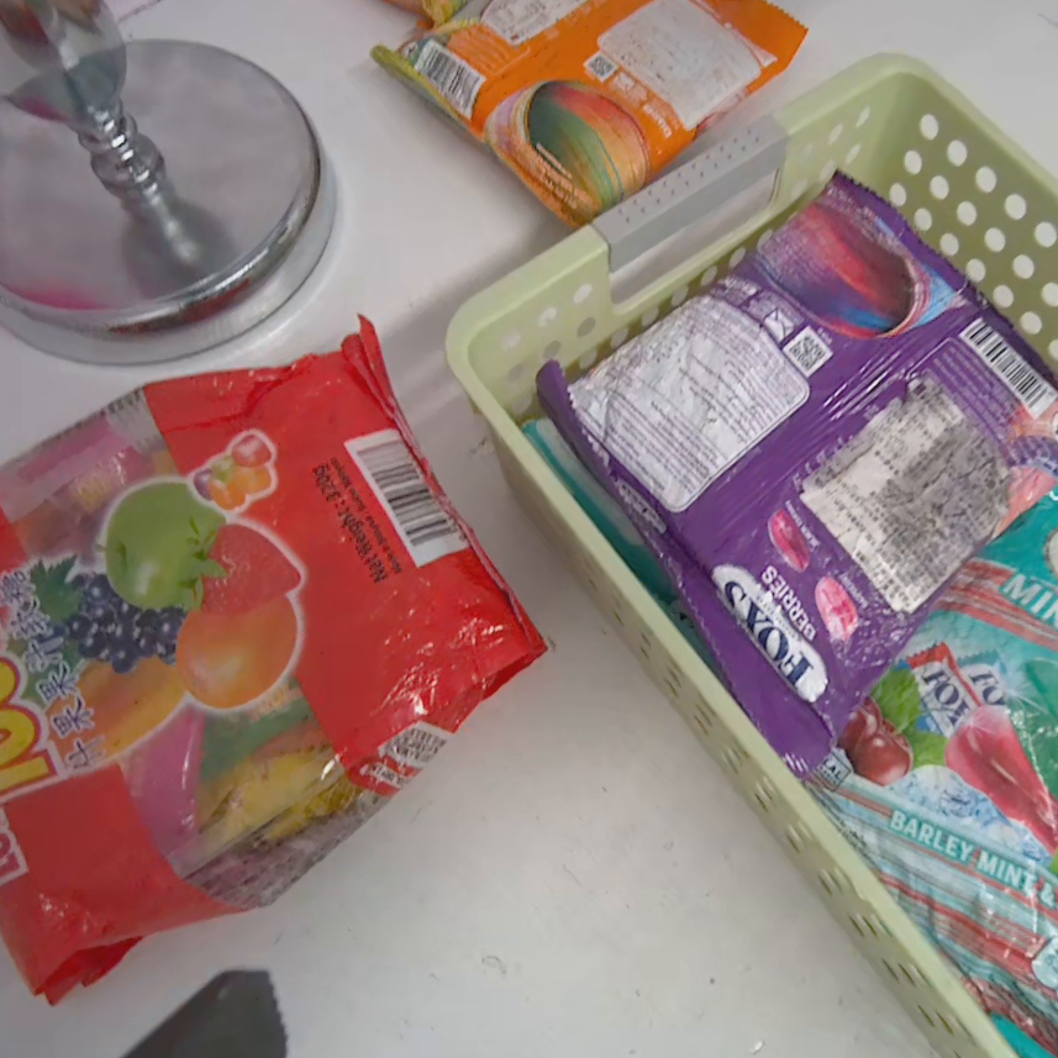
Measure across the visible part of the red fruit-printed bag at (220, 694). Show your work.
True span ≈ 14.8 cm
Opposite edges: (74, 426), (313, 864)
Span in pixels = √((313 - 74)² + (864 - 426)²) = 499 px
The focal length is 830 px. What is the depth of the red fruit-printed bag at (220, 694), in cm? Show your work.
Depth = focal length · true span / span in pixels = 830 · 14.8 / 499 = 24.6 cm
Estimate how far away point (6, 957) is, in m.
0.257
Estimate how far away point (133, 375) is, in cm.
33.7
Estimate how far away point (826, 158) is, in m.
0.326
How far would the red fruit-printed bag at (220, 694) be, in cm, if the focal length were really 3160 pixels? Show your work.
Depth = focal length · true span / span in pixels = 3160 · 14.8 / 499 = 93.7 cm
